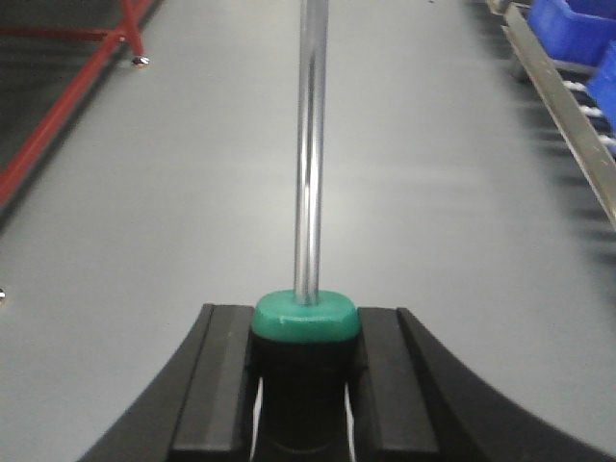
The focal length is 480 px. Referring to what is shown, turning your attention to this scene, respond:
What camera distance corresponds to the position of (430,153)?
187.4 cm

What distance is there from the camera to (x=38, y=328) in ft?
4.39

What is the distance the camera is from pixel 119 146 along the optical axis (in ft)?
6.14

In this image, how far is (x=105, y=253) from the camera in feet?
4.98

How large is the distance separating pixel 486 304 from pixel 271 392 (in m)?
1.42

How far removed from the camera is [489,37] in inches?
100.28

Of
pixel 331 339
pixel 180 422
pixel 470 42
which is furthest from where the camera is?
pixel 470 42

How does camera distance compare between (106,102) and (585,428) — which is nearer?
(585,428)

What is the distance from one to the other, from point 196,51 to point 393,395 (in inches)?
98.99

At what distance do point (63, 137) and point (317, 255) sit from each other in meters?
2.06

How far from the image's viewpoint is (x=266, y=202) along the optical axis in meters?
1.68

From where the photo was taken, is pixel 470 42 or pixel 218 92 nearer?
pixel 218 92

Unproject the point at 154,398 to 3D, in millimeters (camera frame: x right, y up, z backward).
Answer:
(-28, -33, -88)

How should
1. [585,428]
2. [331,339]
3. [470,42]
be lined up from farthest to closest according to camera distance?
[470,42] > [585,428] > [331,339]

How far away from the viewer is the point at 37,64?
2.28 m

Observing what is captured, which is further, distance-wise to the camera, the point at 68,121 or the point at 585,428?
the point at 68,121

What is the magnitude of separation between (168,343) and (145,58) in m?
1.52

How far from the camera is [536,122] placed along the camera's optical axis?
2029 mm

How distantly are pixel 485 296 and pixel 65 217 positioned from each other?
137.3 centimetres

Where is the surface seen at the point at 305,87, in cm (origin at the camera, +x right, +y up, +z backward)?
(0.0, 3.2, -12.0)

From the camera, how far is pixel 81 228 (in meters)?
1.59

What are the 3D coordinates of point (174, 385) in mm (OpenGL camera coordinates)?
(-25, -33, -92)

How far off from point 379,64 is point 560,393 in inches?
64.43
